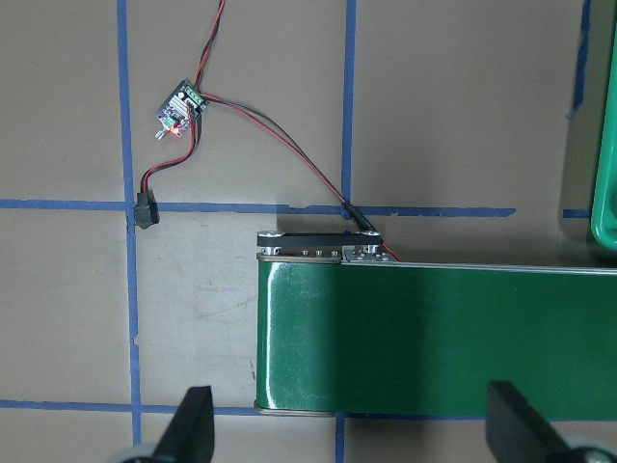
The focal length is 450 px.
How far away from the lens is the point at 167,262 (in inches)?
19.80

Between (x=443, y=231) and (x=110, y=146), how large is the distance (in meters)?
0.377

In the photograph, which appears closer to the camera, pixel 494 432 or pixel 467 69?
pixel 494 432

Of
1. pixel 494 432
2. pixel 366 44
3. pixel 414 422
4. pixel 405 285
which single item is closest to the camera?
pixel 494 432

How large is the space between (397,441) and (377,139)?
0.351m

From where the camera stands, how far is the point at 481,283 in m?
0.428

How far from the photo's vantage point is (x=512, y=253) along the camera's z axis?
49.7 cm

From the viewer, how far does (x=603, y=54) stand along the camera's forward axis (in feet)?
1.531

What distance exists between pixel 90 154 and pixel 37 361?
0.822ft

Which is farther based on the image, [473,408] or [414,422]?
[414,422]

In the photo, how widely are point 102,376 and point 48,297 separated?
0.110 metres

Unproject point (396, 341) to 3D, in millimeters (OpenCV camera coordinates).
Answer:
(83, 106, 436)

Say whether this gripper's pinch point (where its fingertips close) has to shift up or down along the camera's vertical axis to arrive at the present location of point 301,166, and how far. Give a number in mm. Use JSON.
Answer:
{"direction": "up", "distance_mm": 130}

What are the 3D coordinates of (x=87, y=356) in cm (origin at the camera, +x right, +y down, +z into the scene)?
(-26.0, 14.3, 51.9)

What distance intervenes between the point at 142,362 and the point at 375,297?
11.30 inches

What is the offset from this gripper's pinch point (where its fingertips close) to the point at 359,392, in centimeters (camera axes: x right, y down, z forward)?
(3.5, 9.9, 28.1)

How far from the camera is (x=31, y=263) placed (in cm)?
50.5

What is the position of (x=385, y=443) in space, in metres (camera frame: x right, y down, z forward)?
(0.087, 0.248, 0.528)

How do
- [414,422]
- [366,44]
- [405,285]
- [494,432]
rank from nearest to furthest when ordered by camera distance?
[494,432]
[405,285]
[366,44]
[414,422]

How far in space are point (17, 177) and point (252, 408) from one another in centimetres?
37.0

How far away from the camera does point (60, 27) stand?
0.470 meters

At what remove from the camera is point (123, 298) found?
0.509 metres

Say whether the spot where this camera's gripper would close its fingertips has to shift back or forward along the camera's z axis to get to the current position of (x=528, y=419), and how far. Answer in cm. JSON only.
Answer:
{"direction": "back", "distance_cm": 4.1}

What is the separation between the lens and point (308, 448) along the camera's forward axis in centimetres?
53.1

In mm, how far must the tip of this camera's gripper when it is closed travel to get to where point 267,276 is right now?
275

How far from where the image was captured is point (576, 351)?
1.433ft
